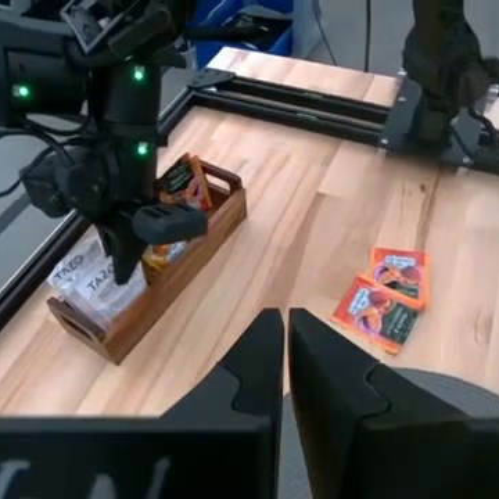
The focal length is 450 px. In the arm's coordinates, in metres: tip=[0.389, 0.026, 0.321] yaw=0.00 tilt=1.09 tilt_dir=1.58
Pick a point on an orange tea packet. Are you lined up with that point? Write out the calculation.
Orange tea packet: at (374, 312)
Going straight down, the gripper lands: below the picture
Error right in the picture ≈ 0.119 m
Error up in the picture ≈ 0.213 m
Picture right, in the arm's axes = (cos(yaw), sin(yaw)) = (cos(0.00), sin(0.00)) = (1.000, 0.000)
Picture up, in the arm's axes = (-sin(yaw), cos(yaw)) = (0.000, 1.000)
Move = error right · picture right + error up · picture up = 0.119 · (1.000, 0.000) + 0.213 · (0.000, 1.000) = (0.119, 0.213) m
Goal = tip + move = (0.389, 0.026) + (0.119, 0.213) = (0.508, 0.239) m
Length of the move = √(0.119² + 0.213²) = 0.244 m
Lined up (within 0.02 m)? 0.244 ≥ 0.02, so no
